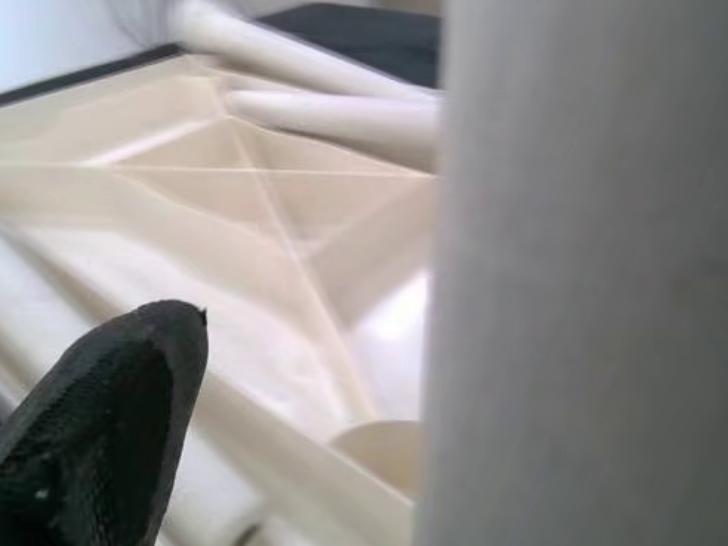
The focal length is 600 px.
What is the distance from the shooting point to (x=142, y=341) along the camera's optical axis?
80mm

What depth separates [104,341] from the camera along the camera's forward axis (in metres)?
0.080

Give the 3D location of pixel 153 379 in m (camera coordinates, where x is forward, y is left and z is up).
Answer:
(0.079, 0.028, -0.014)

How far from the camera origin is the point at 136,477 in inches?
2.92

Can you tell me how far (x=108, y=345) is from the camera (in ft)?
0.257

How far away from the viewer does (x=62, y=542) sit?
6.2cm

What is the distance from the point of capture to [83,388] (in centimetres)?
7.1

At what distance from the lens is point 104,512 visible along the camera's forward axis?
68mm

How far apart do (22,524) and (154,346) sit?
2.7 cm

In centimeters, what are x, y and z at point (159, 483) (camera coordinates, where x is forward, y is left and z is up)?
(8.0, 2.7, -2.8)

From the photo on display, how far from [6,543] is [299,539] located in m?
0.117

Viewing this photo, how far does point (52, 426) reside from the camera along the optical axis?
0.213 feet

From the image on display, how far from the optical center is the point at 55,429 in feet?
0.212

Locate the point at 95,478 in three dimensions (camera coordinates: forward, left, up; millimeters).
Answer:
(66, 29, -23)
